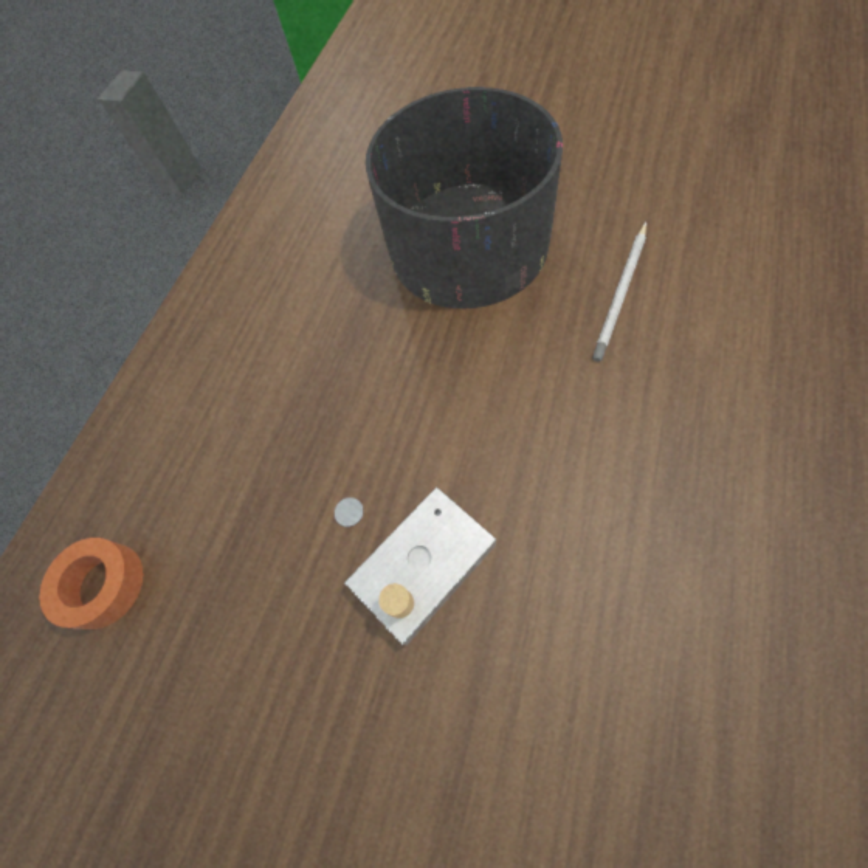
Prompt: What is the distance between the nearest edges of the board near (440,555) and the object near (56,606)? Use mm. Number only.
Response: 141

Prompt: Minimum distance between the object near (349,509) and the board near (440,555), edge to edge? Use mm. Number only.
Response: 27

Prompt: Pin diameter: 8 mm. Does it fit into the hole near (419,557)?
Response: yep

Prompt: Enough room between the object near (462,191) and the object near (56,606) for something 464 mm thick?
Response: nope

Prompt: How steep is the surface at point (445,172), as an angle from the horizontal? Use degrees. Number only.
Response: 89

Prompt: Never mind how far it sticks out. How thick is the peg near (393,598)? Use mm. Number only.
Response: 17

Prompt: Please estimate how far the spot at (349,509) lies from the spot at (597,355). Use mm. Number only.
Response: 203

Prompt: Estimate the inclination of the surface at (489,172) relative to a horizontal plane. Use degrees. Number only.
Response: 88

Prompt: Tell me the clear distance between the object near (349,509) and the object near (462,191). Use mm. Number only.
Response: 168

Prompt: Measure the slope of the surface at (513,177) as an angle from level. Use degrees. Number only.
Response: 89

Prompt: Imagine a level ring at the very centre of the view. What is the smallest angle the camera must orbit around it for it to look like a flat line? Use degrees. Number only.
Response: 64

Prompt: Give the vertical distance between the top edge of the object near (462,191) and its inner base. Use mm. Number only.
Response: 80

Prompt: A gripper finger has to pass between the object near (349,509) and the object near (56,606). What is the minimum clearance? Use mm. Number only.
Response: 133

